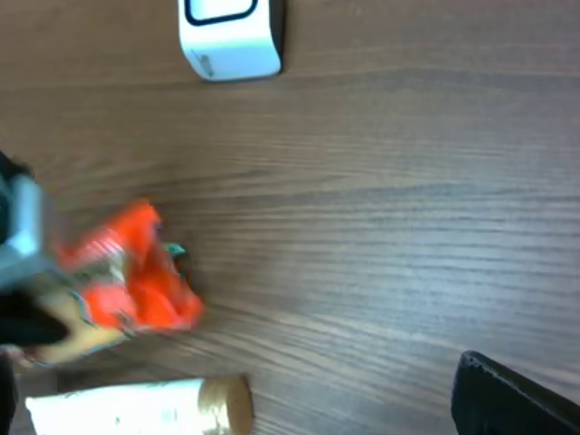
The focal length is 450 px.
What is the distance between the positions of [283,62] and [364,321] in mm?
254

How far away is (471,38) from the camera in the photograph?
15.62 inches

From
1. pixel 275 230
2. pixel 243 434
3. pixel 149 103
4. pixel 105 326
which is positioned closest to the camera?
pixel 105 326

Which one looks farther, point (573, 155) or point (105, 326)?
point (573, 155)

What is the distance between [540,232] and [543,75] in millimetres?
124

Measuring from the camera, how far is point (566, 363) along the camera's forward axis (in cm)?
32.5

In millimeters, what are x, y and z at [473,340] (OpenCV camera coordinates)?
(129, 88, 342)

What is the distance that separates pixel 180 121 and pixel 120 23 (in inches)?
6.87

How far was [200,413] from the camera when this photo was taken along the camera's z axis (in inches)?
13.37

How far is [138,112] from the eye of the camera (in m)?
0.481

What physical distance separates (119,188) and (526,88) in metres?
0.381

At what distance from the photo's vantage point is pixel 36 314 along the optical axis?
253 millimetres

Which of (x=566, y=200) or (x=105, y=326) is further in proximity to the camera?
(x=566, y=200)

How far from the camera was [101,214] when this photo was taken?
1.515 feet

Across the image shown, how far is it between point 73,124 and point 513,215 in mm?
458

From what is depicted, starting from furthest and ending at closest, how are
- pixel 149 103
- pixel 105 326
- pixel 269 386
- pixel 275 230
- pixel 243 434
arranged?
pixel 149 103 → pixel 275 230 → pixel 269 386 → pixel 243 434 → pixel 105 326

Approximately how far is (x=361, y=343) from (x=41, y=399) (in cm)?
29.6

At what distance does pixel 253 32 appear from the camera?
390 millimetres

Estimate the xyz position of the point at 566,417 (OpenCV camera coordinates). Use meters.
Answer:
(0.040, 0.029, 0.071)

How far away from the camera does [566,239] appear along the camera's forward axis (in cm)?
34.2

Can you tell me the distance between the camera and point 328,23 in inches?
17.31

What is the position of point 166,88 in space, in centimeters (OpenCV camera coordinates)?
(-13.5, -14.1, 47.7)

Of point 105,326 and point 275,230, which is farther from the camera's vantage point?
point 275,230
